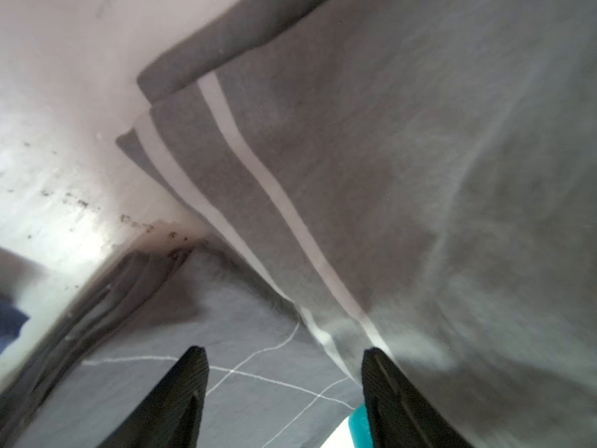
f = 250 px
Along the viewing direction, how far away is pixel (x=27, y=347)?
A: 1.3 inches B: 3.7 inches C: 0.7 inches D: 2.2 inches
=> B
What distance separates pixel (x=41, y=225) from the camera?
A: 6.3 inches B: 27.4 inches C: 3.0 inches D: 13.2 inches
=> C
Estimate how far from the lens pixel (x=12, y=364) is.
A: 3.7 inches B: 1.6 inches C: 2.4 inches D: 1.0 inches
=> A
